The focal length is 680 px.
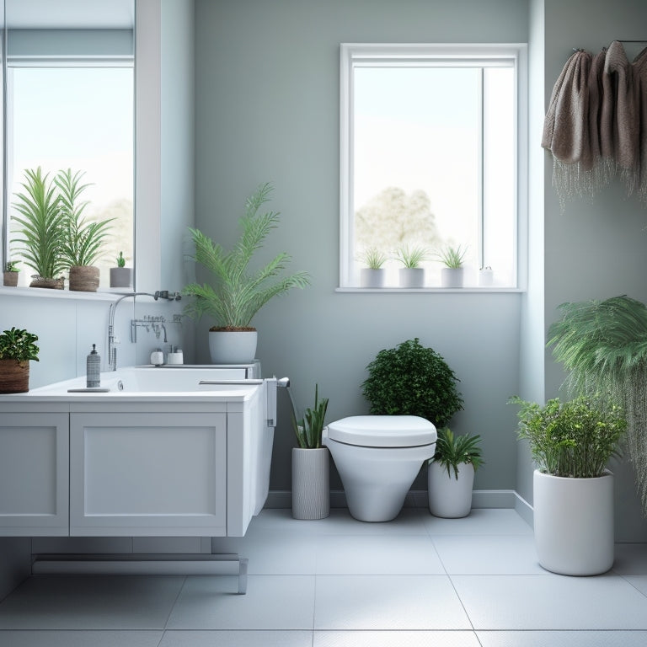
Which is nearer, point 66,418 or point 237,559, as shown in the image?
point 66,418

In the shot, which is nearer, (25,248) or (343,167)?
(25,248)

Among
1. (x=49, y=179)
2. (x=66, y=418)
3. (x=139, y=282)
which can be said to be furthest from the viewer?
(x=139, y=282)

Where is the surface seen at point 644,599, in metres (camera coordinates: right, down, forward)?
(1.06, 0.91, 2.24)

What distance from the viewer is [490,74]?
3.55 m

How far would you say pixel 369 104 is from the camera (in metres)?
3.57

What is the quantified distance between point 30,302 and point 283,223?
1.63 metres

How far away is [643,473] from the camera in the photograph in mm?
2461

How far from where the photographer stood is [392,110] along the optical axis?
141 inches

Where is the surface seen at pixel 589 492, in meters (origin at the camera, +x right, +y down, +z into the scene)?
(0.94, 0.60, 2.39)

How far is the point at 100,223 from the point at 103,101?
481mm

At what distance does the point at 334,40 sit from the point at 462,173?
949 mm

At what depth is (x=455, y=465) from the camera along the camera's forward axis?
3.14 metres

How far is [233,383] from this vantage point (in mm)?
2287

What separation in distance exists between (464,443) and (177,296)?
149 cm

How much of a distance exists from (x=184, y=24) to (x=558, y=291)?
2.15 metres

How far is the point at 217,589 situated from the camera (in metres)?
2.29

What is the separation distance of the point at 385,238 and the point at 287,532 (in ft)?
5.13

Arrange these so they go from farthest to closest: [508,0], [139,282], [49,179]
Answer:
[508,0], [139,282], [49,179]

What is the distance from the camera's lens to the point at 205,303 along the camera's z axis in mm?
3137

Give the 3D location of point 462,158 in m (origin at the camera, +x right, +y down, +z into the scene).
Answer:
(0.74, -0.87, 3.60)

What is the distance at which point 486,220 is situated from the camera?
3.59 metres

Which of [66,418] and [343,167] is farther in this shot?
[343,167]
